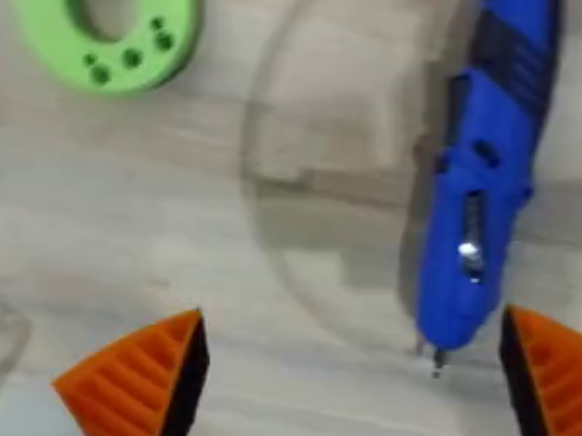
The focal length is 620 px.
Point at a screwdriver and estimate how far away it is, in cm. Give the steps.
Location: (484, 169)
Edges: (432, 176), (530, 194)
Size in the image = sqrt((530 - 432)^2 + (194 - 176)^2) = 100 px
Real size ≈ 5.2 cm
Depth = focal length * real size / size in the image = 620 * 5.2 / 100 = 32.2 cm
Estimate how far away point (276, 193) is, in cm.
36.3
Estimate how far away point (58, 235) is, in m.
0.376
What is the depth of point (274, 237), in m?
0.373
